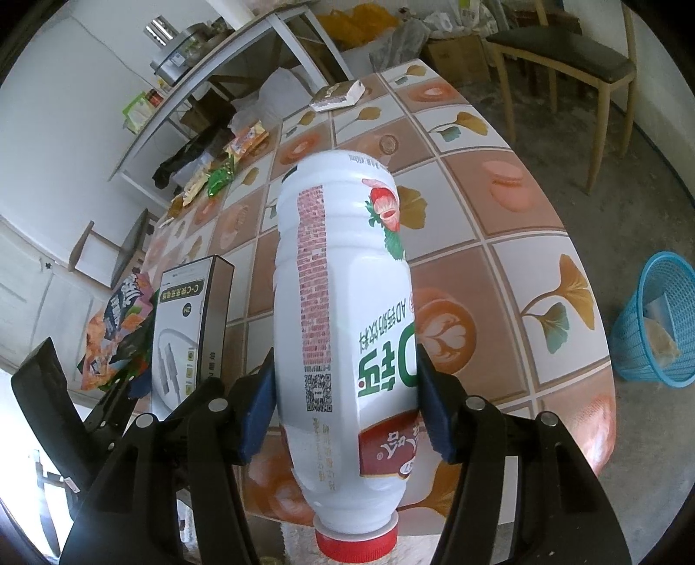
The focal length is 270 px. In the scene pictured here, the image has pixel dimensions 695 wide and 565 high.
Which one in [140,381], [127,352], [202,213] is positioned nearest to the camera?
[140,381]

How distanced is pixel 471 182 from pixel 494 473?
0.194m

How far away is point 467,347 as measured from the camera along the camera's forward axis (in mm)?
133

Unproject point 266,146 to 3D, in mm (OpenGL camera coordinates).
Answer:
(-138, 248, -409)

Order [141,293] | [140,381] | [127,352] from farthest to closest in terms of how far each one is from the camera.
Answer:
[141,293], [127,352], [140,381]

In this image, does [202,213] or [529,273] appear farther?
[202,213]

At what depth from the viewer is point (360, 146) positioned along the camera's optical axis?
269 mm

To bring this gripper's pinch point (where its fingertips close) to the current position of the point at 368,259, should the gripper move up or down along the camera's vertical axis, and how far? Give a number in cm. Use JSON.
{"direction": "up", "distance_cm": 4.8}

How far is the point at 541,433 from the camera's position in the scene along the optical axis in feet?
0.183

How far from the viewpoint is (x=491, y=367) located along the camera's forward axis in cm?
12.2

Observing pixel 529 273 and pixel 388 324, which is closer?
pixel 388 324

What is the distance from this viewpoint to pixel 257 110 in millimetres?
1137

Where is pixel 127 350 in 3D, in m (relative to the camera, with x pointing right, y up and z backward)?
(-0.296, -0.085, -0.267)

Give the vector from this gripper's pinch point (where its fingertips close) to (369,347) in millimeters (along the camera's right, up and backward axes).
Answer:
(8, 14, 30)

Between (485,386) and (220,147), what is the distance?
1.481 metres

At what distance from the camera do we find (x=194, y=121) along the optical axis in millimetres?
1388

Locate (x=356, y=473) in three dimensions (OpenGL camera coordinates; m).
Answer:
(0.005, -0.074, -0.088)

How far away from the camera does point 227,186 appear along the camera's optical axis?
407mm

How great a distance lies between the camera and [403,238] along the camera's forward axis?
187 millimetres

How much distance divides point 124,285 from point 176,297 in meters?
0.237

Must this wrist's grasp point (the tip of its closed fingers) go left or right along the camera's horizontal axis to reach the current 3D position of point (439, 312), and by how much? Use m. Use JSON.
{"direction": "right", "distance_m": 0.054}

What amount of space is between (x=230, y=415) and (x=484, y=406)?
0.083m

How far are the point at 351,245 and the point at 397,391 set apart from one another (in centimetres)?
6.1

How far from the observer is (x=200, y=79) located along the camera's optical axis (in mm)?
623

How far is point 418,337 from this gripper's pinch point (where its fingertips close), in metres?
0.048

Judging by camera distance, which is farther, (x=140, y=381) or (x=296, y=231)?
(x=140, y=381)

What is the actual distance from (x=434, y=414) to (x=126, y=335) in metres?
0.364
